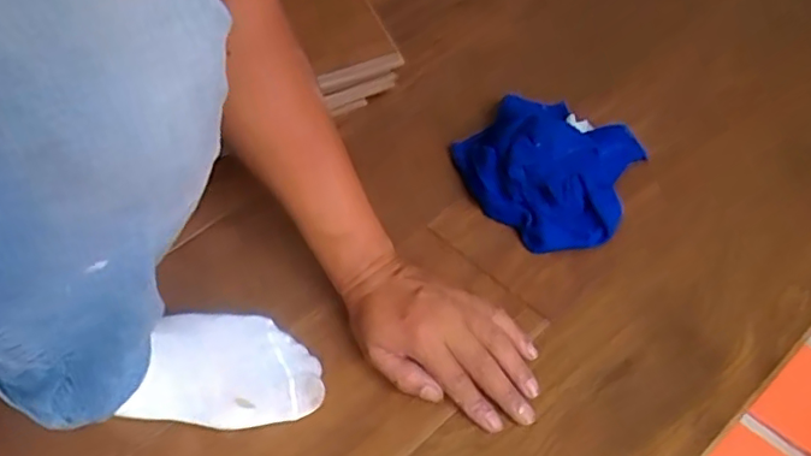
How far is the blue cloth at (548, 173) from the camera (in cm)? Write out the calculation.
Opposite edges: (449, 153), (647, 153)
Actual size ≈ 18.5 cm
Size in pixels = 647 - 449 = 198 px
Focal length ≈ 670 px
Depth = focal length × actual size / size in pixels = 670 × 18.5 / 198 = 62.6 cm
